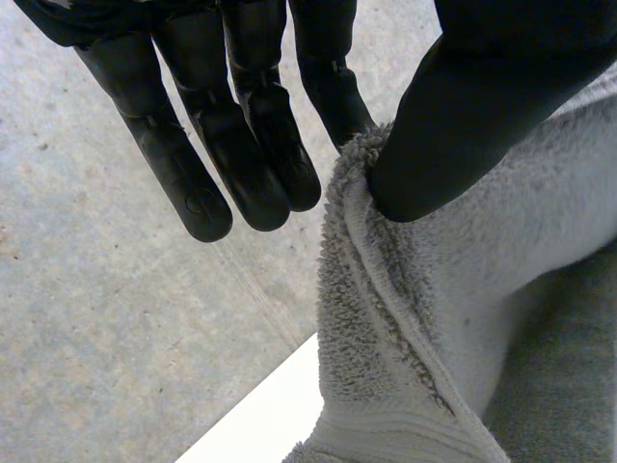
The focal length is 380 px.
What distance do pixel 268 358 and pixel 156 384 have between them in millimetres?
182

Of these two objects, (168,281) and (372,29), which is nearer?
(168,281)

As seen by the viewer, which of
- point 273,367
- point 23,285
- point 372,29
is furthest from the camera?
point 372,29

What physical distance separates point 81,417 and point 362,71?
79.1 cm

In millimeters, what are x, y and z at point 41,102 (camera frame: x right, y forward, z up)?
(-386, 541, 191)

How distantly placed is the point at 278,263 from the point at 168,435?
12.53 inches

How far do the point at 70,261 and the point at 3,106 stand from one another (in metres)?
0.233

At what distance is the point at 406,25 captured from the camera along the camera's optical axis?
87.2 centimetres

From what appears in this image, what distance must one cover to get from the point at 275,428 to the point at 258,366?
16.1 cm

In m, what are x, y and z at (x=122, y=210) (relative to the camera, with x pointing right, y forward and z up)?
(-0.284, 0.575, 0.037)

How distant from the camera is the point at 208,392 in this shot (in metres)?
0.605

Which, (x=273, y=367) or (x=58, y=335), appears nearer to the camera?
(x=58, y=335)

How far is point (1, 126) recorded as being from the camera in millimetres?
518

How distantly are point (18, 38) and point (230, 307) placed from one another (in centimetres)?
50.2

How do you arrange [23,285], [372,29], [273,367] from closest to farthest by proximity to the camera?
[23,285] → [273,367] → [372,29]

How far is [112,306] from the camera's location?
0.556 meters

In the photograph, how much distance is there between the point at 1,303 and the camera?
49.9cm

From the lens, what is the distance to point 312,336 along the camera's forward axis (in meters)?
0.682

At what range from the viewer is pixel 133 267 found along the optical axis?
22.59 inches

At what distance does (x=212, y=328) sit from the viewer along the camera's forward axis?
617 mm

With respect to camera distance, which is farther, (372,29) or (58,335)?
(372,29)

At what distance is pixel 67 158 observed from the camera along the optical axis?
0.549m

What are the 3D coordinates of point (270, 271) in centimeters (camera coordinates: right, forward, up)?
(-6.9, 67.1, -6.5)
